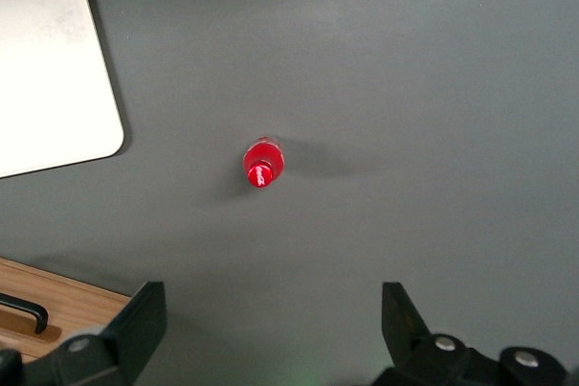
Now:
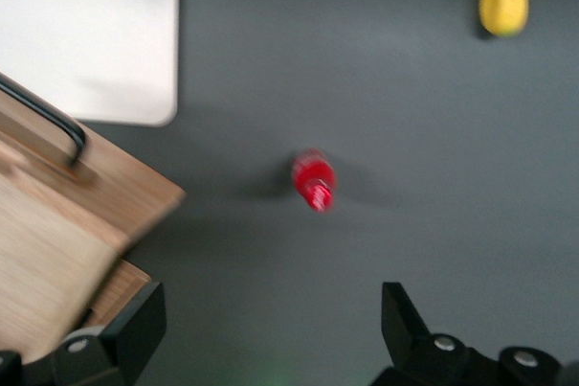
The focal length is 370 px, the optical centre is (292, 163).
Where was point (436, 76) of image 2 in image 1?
[363, 34]
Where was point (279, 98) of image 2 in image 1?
[219, 97]
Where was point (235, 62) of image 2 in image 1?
[168, 75]
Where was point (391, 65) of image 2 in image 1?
[316, 36]
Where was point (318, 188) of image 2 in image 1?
[259, 168]
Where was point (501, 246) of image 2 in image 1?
[479, 182]
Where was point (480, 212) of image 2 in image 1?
[448, 154]
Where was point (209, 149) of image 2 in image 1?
[167, 165]
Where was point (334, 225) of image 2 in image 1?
[308, 205]
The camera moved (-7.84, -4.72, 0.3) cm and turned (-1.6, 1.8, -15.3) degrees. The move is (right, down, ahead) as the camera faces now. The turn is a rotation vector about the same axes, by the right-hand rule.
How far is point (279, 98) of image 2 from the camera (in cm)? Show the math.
In image 1: (219, 97)
Lens distortion: small
Corrected for the turn = (219, 97) rotated by (1.6, -1.8, 15.3) degrees = (228, 67)
Disparity in x = 228 - 279 = -51 px
Pixels from centre = 228 - 292 = -64 px
Depth = (focal length * move right - pixels from centre * move ahead) / disparity = (370 * (-7.84) - (-64) * 0.3) / (-51) = (-2900.8 - (-19.2)) / (-51) = -2881.6 / (-51) = 56.5 cm
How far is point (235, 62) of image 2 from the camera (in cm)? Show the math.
In image 1: (168, 75)
Lens distortion: small
Corrected for the turn = (168, 75) rotated by (1.6, -1.8, 15.3) degrees = (184, 31)
Disparity in x = 184 - 235 = -51 px
Pixels from centre = 184 - 292 = -108 px
Depth = (focal length * move right - pixels from centre * move ahead) / disparity = (370 * (-7.84) - (-108) * 0.3) / (-51) = (-2900.8 - (-32.4)) / (-51) = -2868.4 / (-51) = 56.2 cm
